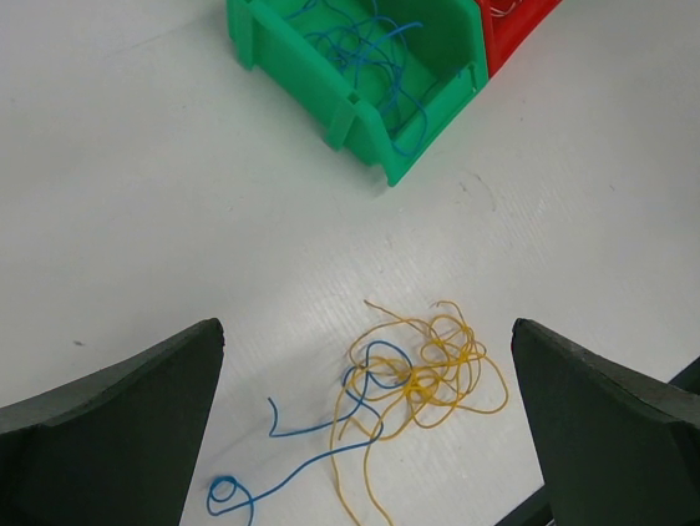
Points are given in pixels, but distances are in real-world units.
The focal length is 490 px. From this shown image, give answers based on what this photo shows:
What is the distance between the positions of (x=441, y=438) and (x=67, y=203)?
313 millimetres

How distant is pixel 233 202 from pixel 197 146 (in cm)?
4.9

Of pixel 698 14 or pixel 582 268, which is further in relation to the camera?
pixel 698 14

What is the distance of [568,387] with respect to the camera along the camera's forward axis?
10.4 cm

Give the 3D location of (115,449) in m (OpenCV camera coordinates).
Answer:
(-0.043, 0.034, 0.089)

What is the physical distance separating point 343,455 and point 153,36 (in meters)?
0.335

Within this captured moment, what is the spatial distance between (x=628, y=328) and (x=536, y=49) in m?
0.259

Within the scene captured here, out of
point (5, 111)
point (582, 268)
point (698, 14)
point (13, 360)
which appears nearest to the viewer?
point (13, 360)

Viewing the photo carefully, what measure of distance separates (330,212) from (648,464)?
313 millimetres

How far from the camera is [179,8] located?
0.375 m

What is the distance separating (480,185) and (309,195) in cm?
14.1

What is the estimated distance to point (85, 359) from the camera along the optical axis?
1.069 feet

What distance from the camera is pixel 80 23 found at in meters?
0.359

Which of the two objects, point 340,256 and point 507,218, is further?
point 507,218

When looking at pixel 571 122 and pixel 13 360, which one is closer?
pixel 13 360

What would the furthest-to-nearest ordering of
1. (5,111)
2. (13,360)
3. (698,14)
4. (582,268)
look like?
(698,14), (582,268), (5,111), (13,360)

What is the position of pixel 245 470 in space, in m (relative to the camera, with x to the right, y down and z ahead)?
(-0.071, 0.142, 0.333)

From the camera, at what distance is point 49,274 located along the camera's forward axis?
33.0cm

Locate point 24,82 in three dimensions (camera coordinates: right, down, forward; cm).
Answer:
(-22.4, -12.4, 34.6)

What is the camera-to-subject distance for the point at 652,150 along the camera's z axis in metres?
0.438

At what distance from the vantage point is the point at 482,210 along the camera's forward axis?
396mm

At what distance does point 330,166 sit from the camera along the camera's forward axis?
378mm

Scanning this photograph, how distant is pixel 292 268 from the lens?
360 millimetres
